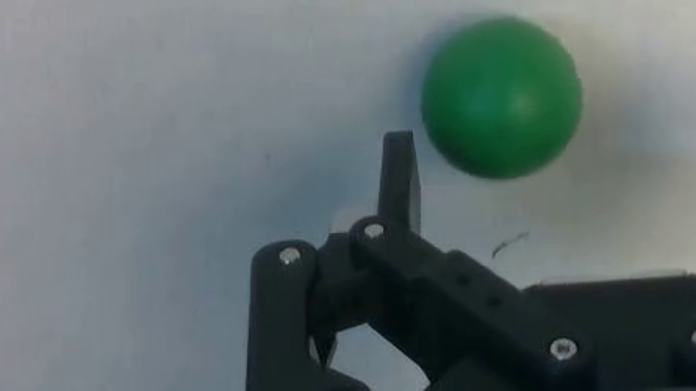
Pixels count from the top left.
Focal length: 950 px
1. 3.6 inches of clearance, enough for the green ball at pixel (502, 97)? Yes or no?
Yes.
